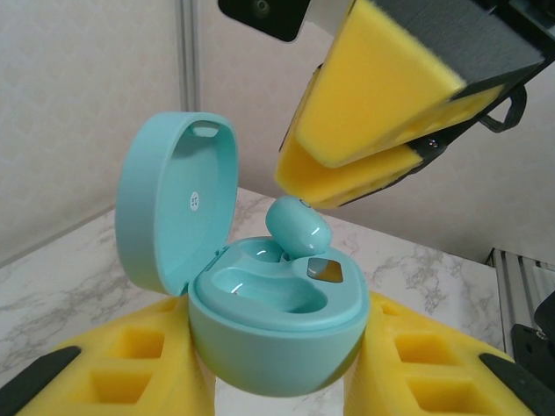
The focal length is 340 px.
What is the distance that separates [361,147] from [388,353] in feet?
0.16

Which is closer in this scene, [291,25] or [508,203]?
[291,25]

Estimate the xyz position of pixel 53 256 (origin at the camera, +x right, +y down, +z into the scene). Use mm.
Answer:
(-364, 79, 548)

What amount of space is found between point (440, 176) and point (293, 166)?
0.63 meters

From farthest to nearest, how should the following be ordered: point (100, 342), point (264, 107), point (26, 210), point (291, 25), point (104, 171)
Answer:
point (264, 107) → point (104, 171) → point (26, 210) → point (291, 25) → point (100, 342)

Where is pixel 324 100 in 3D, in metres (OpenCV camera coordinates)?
(0.012, -0.027, 0.087)

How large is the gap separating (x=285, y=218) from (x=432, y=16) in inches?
2.58

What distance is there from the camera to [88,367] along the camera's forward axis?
0.06m

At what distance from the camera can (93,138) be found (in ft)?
2.09

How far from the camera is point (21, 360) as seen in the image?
15.43 inches

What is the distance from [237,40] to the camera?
72.9 cm

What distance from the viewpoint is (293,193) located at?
11.0 centimetres

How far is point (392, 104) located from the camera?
8.2 cm

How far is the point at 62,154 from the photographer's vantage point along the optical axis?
1.934ft

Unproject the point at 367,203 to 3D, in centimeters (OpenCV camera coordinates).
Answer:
(19.8, -1.1, 75.6)

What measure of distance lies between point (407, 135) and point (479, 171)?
63.0 cm

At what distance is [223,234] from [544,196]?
0.68 m

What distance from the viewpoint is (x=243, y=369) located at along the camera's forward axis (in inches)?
2.82

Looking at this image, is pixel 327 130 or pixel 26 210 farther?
pixel 26 210

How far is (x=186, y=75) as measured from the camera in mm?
795

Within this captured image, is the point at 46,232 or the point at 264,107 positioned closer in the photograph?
the point at 46,232

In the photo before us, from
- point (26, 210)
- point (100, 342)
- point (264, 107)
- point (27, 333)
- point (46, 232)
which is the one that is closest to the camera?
point (100, 342)

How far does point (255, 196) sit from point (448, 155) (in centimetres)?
40.2
